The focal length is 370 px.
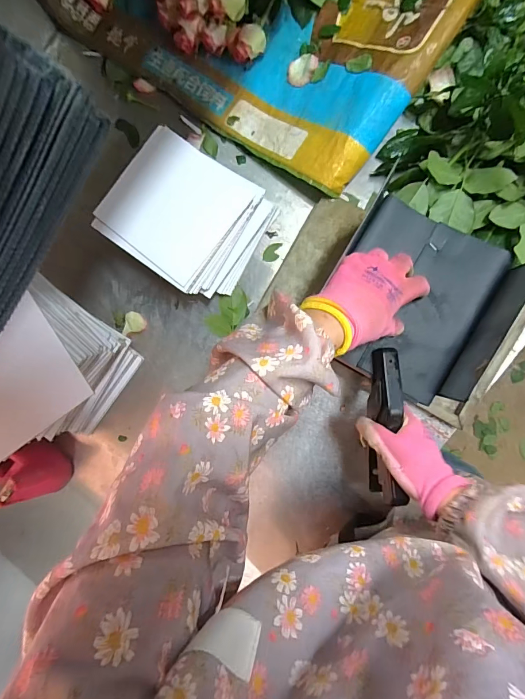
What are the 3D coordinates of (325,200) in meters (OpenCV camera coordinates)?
(0.093, -0.220, 0.546)

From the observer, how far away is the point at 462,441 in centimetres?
123.6

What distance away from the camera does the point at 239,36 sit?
1.799 feet

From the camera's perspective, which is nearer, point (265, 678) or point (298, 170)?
point (265, 678)

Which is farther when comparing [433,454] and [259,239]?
[259,239]

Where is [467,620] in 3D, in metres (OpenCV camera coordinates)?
(0.100, 0.132, 0.181)

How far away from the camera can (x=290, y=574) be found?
25.1cm

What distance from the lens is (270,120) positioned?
22.29 inches

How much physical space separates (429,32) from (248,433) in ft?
1.892

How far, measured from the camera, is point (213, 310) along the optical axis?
0.585 meters

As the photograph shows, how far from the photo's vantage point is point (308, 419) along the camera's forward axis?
0.564 m

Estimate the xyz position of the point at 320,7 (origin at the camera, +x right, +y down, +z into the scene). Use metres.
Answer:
(0.088, -0.515, 0.557)

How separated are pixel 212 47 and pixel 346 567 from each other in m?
0.694

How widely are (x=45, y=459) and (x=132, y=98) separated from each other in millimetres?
588

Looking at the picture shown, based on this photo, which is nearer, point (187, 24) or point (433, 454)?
point (433, 454)

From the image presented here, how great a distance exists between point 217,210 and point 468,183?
0.341 meters

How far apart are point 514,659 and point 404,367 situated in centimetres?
31.1

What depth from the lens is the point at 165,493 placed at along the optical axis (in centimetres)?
21.2

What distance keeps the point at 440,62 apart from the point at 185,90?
1.260 feet

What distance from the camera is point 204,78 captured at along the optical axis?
1.900 ft

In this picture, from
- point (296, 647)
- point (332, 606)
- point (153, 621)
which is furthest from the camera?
point (332, 606)

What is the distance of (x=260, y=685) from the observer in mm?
193

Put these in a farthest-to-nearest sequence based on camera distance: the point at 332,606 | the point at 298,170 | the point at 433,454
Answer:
1. the point at 298,170
2. the point at 433,454
3. the point at 332,606
